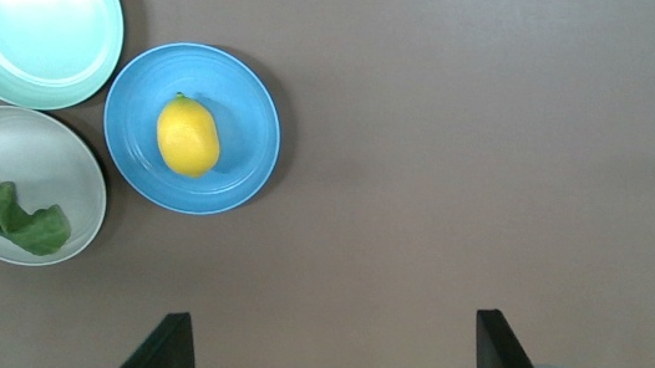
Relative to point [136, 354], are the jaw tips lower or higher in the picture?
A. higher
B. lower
A
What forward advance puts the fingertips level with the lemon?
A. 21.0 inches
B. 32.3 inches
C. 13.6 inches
C
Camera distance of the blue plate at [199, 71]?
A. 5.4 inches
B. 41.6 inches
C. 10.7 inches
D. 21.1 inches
D
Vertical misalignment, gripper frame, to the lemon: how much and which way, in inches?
0.6 inches up
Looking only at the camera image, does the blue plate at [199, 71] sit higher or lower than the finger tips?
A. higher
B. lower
A
